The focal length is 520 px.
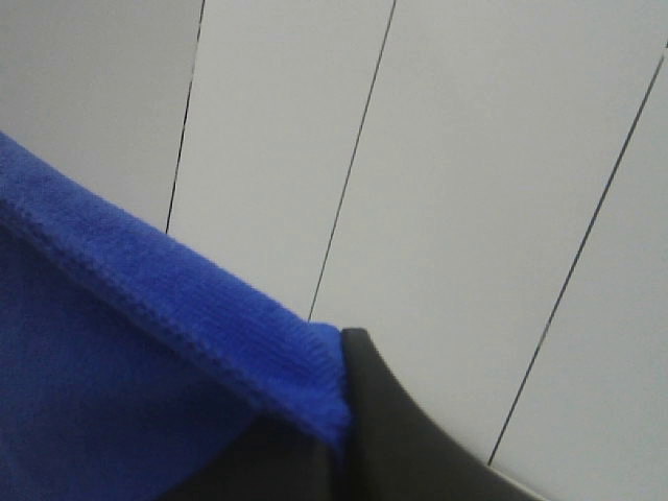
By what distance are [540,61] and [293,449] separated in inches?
26.12

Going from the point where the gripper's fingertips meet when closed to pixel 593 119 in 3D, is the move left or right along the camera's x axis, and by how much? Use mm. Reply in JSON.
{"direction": "right", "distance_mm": 309}

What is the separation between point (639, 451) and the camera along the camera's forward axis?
0.697 meters

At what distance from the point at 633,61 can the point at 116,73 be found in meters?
0.777

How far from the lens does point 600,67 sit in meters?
0.613

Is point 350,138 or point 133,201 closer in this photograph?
point 350,138

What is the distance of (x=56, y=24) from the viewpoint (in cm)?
89.2

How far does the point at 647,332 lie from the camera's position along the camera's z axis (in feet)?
2.154

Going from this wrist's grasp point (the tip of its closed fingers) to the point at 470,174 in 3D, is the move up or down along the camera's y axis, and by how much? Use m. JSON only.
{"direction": "up", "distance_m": 0.109}

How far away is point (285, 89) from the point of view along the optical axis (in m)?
0.794

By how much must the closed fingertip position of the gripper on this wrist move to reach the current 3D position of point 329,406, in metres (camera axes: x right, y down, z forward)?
(-0.001, -0.003, -0.035)

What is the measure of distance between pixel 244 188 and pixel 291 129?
14.5 centimetres

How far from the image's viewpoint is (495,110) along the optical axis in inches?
26.38

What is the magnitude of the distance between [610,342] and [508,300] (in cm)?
13.2

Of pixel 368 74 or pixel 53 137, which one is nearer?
pixel 368 74

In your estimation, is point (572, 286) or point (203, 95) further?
point (203, 95)

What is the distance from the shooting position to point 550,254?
68.7 centimetres

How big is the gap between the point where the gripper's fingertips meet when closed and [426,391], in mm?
739

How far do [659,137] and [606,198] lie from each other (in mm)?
87

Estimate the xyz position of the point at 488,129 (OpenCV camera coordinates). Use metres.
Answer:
(0.200, -0.133, 0.679)

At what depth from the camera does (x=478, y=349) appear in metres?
0.762

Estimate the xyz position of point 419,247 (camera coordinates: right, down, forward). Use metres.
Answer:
(0.123, 0.022, 0.759)

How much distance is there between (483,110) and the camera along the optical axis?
67.5 centimetres

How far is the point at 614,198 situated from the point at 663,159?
6.7cm

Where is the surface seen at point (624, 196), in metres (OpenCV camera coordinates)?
(0.348, -0.043, 0.633)
